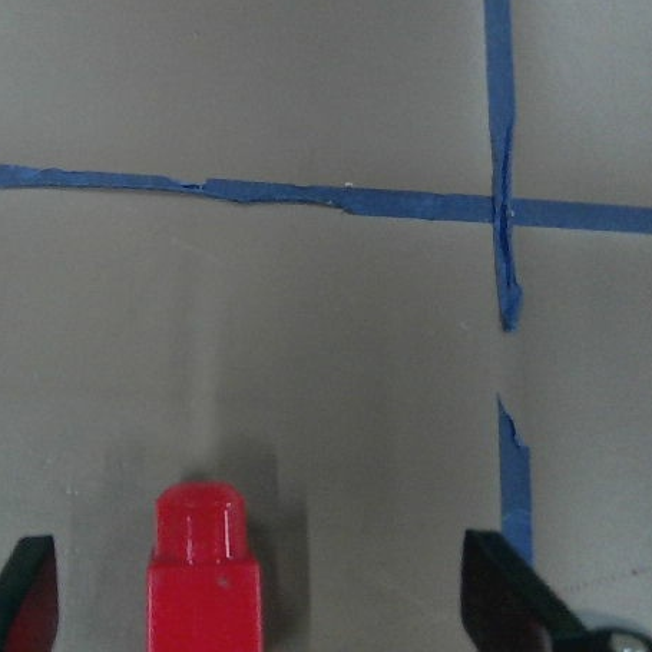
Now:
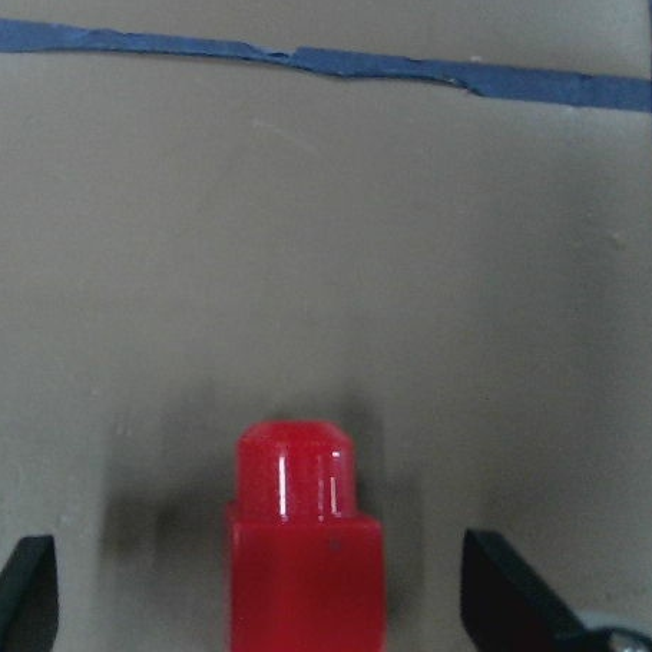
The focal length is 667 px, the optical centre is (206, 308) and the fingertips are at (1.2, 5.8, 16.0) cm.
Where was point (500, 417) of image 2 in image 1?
[370, 469]
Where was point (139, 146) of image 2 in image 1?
[81, 263]
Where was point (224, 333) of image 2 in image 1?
[150, 411]
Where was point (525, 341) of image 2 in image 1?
[389, 409]
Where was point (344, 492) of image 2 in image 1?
[236, 540]
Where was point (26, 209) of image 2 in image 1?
out of view
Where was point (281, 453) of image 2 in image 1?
[188, 511]
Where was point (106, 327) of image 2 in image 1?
[57, 409]
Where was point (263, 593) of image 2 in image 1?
[173, 620]
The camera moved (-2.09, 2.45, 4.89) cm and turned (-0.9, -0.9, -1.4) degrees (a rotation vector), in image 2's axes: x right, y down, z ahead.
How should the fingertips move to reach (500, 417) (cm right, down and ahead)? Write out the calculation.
In image 1: (370, 469)
Lens distortion: small
Corrected for the turn = (370, 469) rotated by (0.9, 0.9, 1.4) degrees = (377, 463)
Shift in x = 377 − 500 = -123 px
Pixels from centre = 377 − 206 = 171 px
Depth = (focal length × move right − pixels from centre × move ahead) ÷ shift = (667 × (-2.09) − 171 × 4.89) ÷ (-123) = (-1394.03 − 836.19) ÷ (-123) = -2230.22 ÷ (-123) = 18.1 cm
Right of the camera = (x − centre x) × depth ÷ focal length = (500 − 206) × 18.1 ÷ 667 = 8.0 cm
Down from the camera = (y − centre y) × depth ÷ focal length = (417 − 308) × 18.1 ÷ 667 = 3.0 cm
Offset = (right, down, depth) − fingertips = (8.0, 3.0, 18.1) − (1.2, 5.8, 16.0) = (6.8, -2.8, 2.1) cm
Would closing now pinch that exact spot? no
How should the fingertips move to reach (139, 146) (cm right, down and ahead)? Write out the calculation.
In image 1: (81, 263)
Lens distortion: small
Corrected for the turn = (81, 263) rotated by (0.9, 0.9, 1.4) degrees = (93, 250)
Shift in y = 250 − 146 = 104 px
Pixels from centre = 250 − 308 = -58 px
Depth = (focal length × move down − pixels from centre × move ahead) ÷ shift = (667 × 2.45 − (-58) × 4.89) ÷ 104 = (1634.15 − (-283.62)) ÷ 104 = 1917.77 ÷ 104 = 18.4 cm
Right of the camera = (x − centre x) × depth ÷ focal length = (139 − 206) × 18.4 ÷ 667 = -1.8 cm
Down from the camera = (y − centre y) × depth ÷ focal length = (146 − 308) × 18.4 ÷ 667 = -4.5 cm
Offset = (right, down, depth) − fingertips = (-1.8, -4.5, 18.4) − (1.2, 5.8, 16.0) = (-3.0, -10.3, 2.4) cm
Would closing now pinch that exact spot? no
